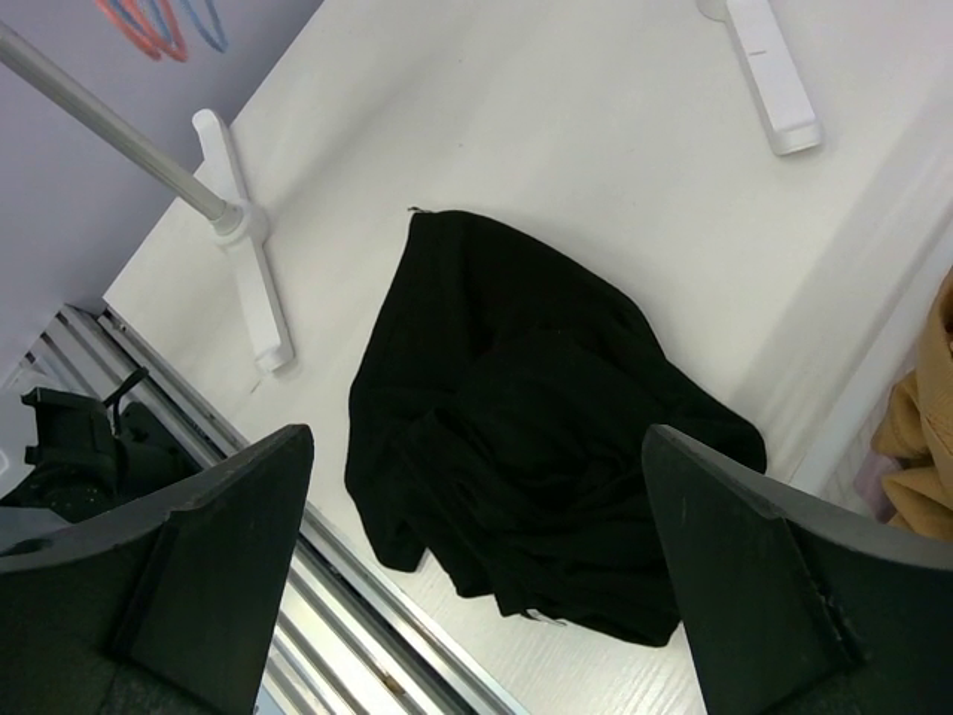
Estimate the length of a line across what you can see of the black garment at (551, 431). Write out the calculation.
Physical span ≈ 23.3 cm
Endpoints: (484, 593), (611, 286)
Apparent span = √((611 − 484)² + (593 − 286)²) = 332 px
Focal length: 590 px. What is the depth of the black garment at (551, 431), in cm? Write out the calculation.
Depth = focal length × physical span ÷ apparent span = 590 × 23.3 ÷ 332 = 41.4 cm
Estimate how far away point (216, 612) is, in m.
0.10
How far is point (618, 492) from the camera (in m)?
0.35
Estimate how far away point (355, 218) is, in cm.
57.7
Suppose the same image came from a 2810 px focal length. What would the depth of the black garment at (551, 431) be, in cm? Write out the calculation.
Depth = focal length × physical span ÷ apparent span = 2810 × 23.3 ÷ 332 = 197.2 cm
